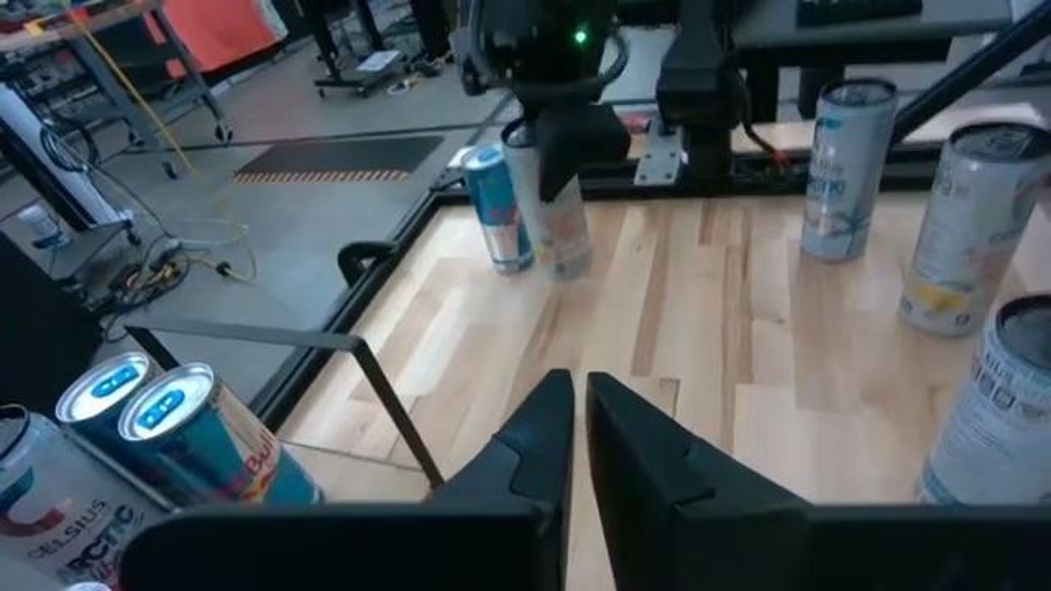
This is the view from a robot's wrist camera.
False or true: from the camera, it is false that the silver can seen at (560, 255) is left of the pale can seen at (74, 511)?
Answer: true
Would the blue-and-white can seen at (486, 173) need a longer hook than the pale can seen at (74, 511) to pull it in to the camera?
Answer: yes
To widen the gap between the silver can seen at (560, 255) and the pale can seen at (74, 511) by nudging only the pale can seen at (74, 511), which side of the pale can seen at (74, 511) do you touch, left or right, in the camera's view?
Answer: right
